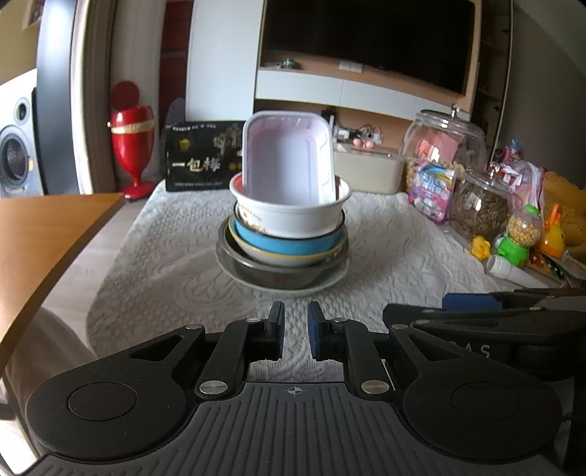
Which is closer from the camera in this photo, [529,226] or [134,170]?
[529,226]

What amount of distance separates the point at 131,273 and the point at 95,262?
86.6cm

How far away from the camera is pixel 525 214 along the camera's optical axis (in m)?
0.411

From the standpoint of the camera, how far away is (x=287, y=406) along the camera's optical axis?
0.054 m

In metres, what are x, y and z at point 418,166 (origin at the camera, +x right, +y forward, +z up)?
(0.329, 0.649, 0.197)

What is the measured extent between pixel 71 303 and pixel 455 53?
2947 millimetres

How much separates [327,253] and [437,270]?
246 mm

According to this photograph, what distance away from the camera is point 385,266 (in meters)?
0.430

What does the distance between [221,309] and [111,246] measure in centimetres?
105.2

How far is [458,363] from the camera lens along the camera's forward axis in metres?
0.062

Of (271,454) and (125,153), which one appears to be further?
(125,153)

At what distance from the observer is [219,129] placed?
22.28 inches

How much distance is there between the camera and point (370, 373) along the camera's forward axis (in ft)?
0.215

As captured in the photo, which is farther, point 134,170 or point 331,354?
point 134,170

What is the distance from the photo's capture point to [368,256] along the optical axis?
0.450 metres

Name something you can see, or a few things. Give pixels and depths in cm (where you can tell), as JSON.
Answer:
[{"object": "pale plate", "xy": [322, 286], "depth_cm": 33.2}, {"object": "lace tablecloth", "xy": [165, 264]}, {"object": "cream container", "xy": [370, 170], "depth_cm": 67.3}, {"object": "blue bowl", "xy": [289, 244], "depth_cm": 29.9}, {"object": "rectangular white tray", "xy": [288, 161], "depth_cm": 37.5}, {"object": "white bowl", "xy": [293, 216], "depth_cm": 28.3}]

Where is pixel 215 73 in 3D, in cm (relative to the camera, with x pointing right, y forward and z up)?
(-50.4, 147.2, 108.7)

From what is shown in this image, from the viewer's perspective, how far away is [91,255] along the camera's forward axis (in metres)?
0.984
